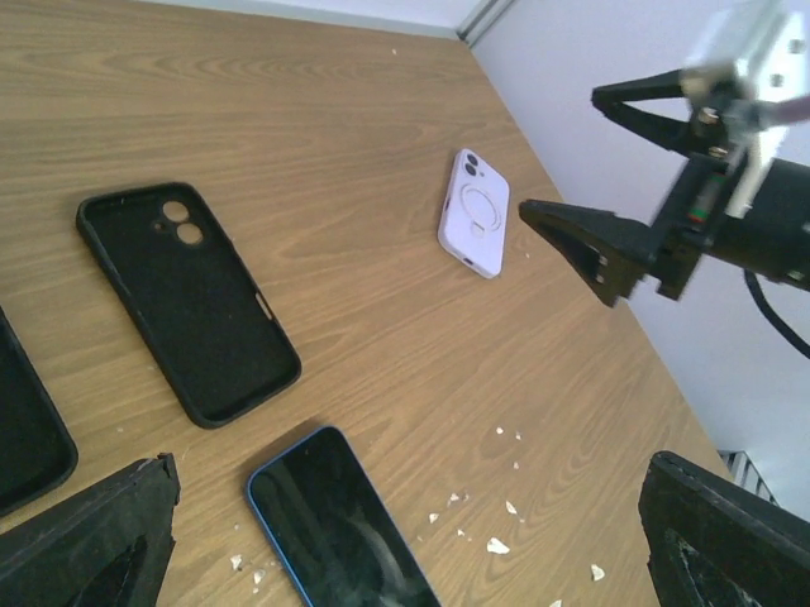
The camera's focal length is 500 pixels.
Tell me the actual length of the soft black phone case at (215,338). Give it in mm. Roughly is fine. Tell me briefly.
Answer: 151 mm.
